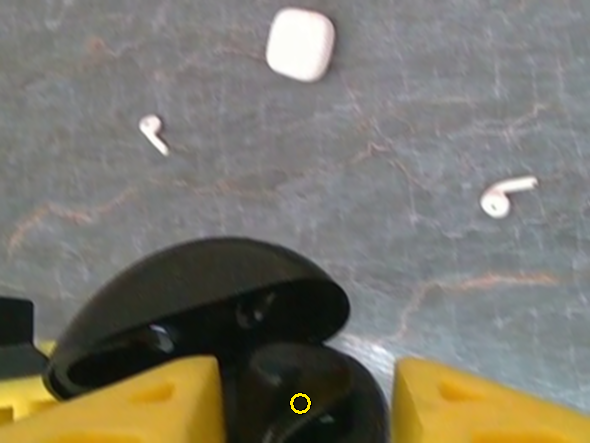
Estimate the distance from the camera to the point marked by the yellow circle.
9.3 cm
